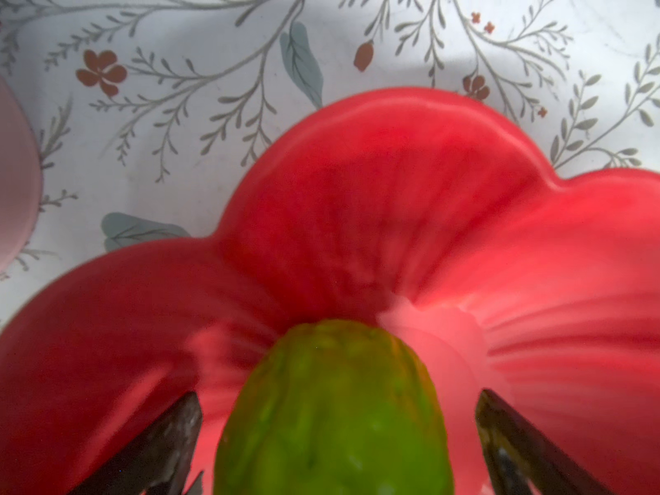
Which of the fruit bowl at x=403, y=219 and the ridged bright green ball is closer to the fingertips? Reply in plain English.
=> The ridged bright green ball is nearer.
